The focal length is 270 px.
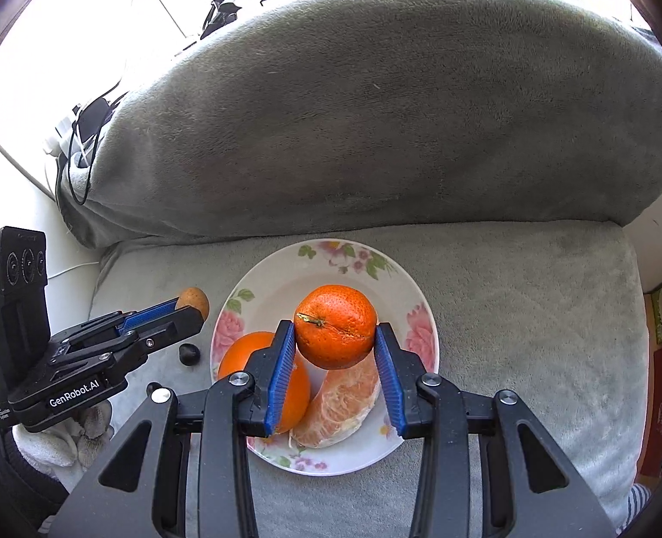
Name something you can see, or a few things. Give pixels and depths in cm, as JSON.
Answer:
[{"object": "peeled segment", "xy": [343, 403], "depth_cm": 14.8}, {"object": "mandarin", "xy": [335, 332], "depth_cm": 11.0}]

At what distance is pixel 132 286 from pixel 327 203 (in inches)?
13.67

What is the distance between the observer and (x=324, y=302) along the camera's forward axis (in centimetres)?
11.7

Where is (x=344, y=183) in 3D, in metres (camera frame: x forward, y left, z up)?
(0.195, -0.010, 0.065)

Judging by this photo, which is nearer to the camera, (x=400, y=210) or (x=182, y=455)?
(x=182, y=455)

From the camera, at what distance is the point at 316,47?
0.095 m

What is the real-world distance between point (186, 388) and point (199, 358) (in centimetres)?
4.0

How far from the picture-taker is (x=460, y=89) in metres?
0.102

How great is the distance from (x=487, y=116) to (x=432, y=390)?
14.1 cm

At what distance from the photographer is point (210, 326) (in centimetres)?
25.4

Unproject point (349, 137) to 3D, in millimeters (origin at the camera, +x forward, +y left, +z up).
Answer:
(150, -11, 82)

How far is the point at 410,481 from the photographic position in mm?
140

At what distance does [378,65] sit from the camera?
10.1cm

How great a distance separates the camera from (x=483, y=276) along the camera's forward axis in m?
0.187

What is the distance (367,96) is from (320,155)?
2.27 inches

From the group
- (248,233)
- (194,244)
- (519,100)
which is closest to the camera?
(519,100)

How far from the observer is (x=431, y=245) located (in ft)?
0.702

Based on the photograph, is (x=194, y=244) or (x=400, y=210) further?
(x=194, y=244)
